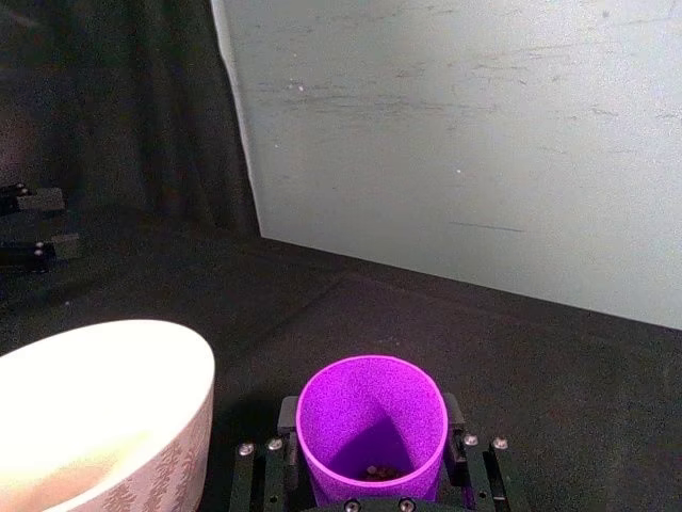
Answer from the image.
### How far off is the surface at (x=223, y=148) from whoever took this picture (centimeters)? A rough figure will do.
90 centimeters

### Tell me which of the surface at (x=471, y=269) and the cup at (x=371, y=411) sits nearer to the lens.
the cup at (x=371, y=411)

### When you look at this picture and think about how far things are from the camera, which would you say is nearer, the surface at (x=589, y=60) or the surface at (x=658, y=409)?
the surface at (x=658, y=409)

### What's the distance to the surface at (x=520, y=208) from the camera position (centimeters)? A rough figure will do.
65 centimeters

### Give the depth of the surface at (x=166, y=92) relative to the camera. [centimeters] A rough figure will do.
83 centimeters

